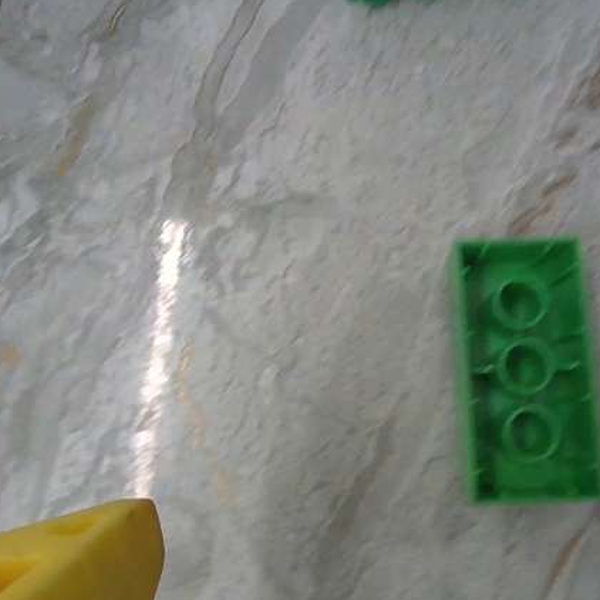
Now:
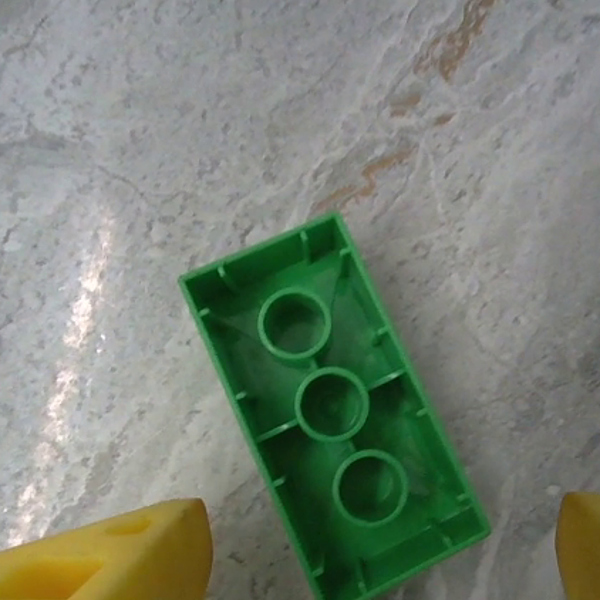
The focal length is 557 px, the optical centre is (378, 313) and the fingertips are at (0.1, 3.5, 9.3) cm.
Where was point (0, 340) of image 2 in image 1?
[295, 350]
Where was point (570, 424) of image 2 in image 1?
out of view
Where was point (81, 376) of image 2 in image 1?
[358, 371]
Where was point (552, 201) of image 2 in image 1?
out of view
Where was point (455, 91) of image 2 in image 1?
out of view
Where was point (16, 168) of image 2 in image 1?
[283, 221]
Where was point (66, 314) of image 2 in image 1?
[338, 327]
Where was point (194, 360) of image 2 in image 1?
[437, 351]
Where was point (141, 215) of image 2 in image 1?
[380, 246]
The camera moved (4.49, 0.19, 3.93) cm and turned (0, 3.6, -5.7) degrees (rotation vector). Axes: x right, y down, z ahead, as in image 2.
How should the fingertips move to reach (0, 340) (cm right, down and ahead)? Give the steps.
Match in image 1: (295, 350)
Lens distortion: small
Corrected for the turn = (295, 350) rotated by (0, -3.6, 5.7) degrees = (256, 340)
Parallax in x = 256 - 0 = 256 px
Pixels from centre = 256 - 378 = -122 px
Depth = (focal length * move right - pixels from centre * move ahead) / parallax = (557 * 4.49 - (-122) * 3.93) / 256 = (2500.93 - (-479.46)) / 256 = 2980.39 / 256 = 11.6 cm
Right of the camera = (x - centre x) * depth / focal length = (0 - 378) * 11.6 / 557 = -7.9 cm
Down from the camera = (y - centre y) * depth / focal length = (340 - 313) * 11.6 / 557 = 0.6 cm
Offset = (right, down, depth) - fingertips = (-7.9, 0.6, 11.6) - (0.1, 3.5, 9.3) = (-8.0, -2.9, 2.3) cm
Is that point where the fingertips would close? no
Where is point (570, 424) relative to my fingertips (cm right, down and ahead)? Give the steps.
Match in image 1: out of view, so can't triangulate
Depth by eye: about 12.2 cm
Right of the camera = (x - centre x) * depth / focal length = (570 - 378) * 12.2 / 557 = 4.2 cm
Down from the camera = (y - centre y) * depth / focal length = (424 - 313) * 12.2 / 557 = 2.4 cm
Offset = (right, down, depth) - fingertips = (4.2, 2.4, 12.2) - (0.1, 3.5, 9.3) = (4.1, -1.1, 2.9) cm
Is that point where the fingertips would close? no
